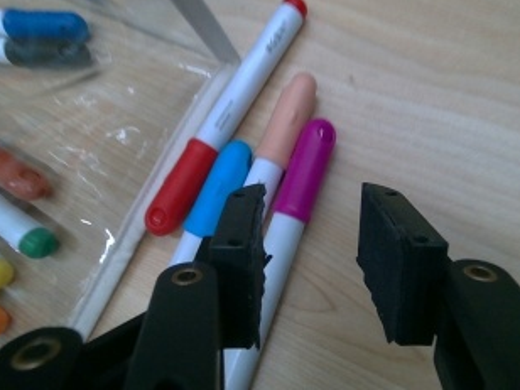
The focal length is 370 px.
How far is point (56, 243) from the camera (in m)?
0.182
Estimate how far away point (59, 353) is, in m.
0.055
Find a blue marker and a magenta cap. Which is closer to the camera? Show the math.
Blue marker: at (19, 24), depth ~ 20.4 cm
Magenta cap: at (303, 179), depth ~ 15.9 cm
Depths: 15.9 < 20.4
Answer: magenta cap
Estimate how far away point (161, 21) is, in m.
0.210
